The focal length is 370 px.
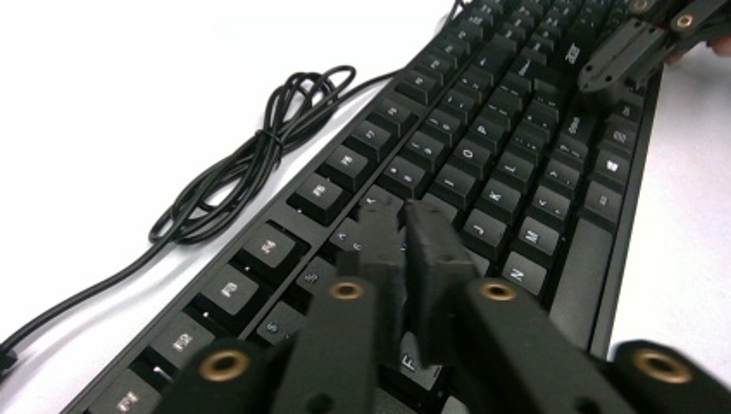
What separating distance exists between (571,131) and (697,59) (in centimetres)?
18.1

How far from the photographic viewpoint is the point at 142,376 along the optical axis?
0.329ft

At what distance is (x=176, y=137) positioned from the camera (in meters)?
0.179

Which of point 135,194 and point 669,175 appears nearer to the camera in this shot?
point 135,194

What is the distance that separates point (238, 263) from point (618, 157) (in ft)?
0.569

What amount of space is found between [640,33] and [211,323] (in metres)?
0.223

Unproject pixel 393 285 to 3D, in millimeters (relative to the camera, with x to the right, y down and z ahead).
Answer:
(6, 16, 78)

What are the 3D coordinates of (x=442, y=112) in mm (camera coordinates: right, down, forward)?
(37, -43, 174)

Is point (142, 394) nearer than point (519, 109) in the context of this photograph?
Yes

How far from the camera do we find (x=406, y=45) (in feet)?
0.799

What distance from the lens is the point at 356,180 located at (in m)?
0.146

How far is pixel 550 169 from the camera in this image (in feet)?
0.533

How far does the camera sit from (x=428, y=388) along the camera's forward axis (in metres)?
0.107

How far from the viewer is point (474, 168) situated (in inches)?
6.20

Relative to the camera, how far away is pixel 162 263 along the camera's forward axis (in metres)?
0.141

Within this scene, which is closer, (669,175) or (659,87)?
(669,175)

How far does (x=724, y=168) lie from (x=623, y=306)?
124 mm

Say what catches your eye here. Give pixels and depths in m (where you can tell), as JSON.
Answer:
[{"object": "cable", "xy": [249, 163]}, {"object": "keyboard", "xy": [483, 156], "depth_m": 0.162}]
